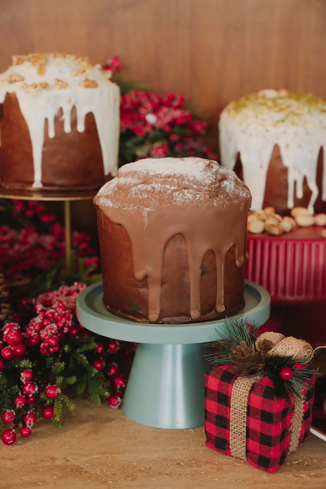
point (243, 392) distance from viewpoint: 0.890 m.
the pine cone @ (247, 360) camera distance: 0.892 m.
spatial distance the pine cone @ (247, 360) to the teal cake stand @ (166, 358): 0.120 m.
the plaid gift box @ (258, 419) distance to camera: 0.881 m.
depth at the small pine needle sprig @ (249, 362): 0.891 m.
